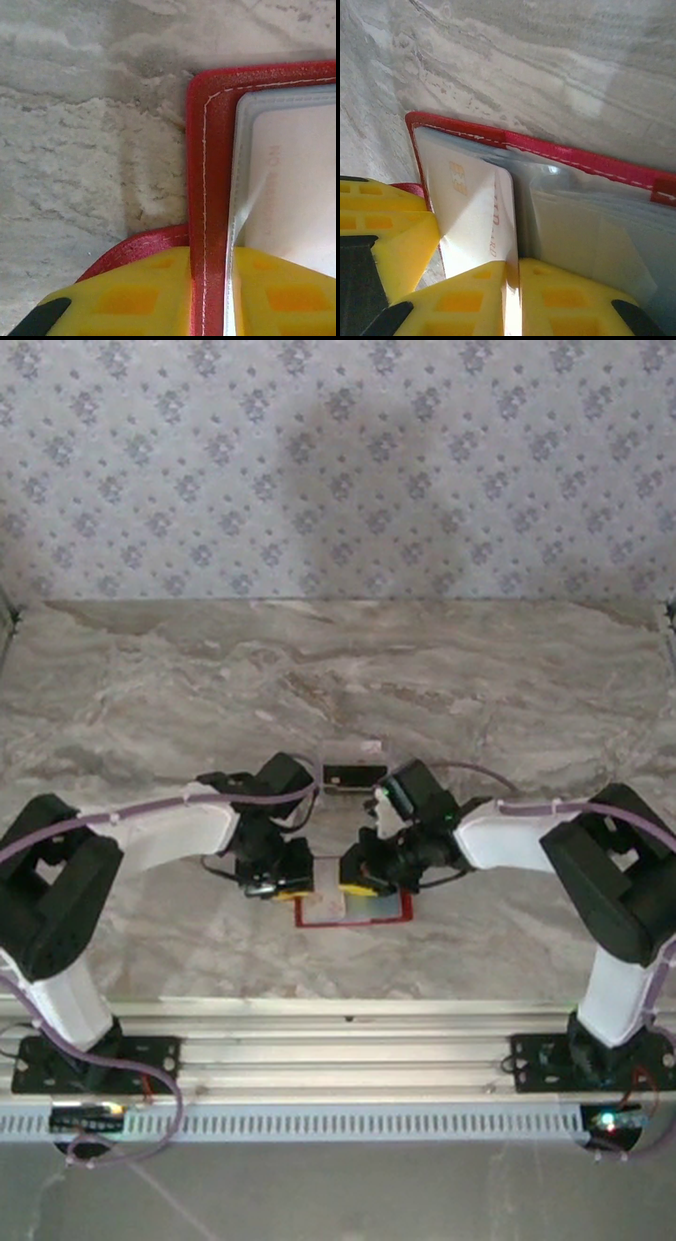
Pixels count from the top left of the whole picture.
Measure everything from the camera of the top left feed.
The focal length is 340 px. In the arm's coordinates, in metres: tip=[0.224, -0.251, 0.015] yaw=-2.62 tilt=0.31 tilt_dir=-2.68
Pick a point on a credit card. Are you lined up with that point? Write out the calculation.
Credit card: pixel (333, 207)
Going straight down, the gripper lands at: (212, 265)
Error right in the image ≈ 0.032 m
Error up in the image ≈ 0.016 m
Image right, in the arm's axes = (cos(yaw), sin(yaw)) = (cos(-2.62), sin(-2.62)) = (-0.867, -0.498)
Image up, in the arm's axes = (-sin(yaw), cos(yaw)) = (0.498, -0.867)
Move = error right × image right + error up × image up = 0.032 × (-0.867, -0.498) + 0.016 × (0.498, -0.867) = (-0.020, -0.030) m
New position = tip + move = (0.224, -0.251) + (-0.020, -0.030) = (0.204, -0.281) m
Distance to move = √((-0.020)² + (-0.030)²) = 0.036 m
Lined up (within 0.02 m)? 0.036 ≥ 0.02, so no
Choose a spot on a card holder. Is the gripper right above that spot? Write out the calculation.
Card holder: pixel (208, 190)
Going straight down, the gripper lands at: (212, 265)
Error right in the image ≈ -0.002 m
Error up in the image ≈ 0.025 m
Image right, in the arm's axes = (cos(yaw), sin(yaw)) = (cos(-2.62), sin(-2.62)) = (-0.867, -0.498)
Image up, in the arm's axes = (-sin(yaw), cos(yaw)) = (0.498, -0.867)
Move = error right × image right + error up × image up = -0.002 × (-0.867, -0.498) + 0.025 × (0.498, -0.867) = (0.014, -0.021) m
New position = tip + move = (0.224, -0.251) + (0.014, -0.021) = (0.238, -0.272) m
Distance to move = √(0.014² + (-0.021)²) = 0.025 m
Lined up (within 0.02 m)? 0.025 ≥ 0.02, so no
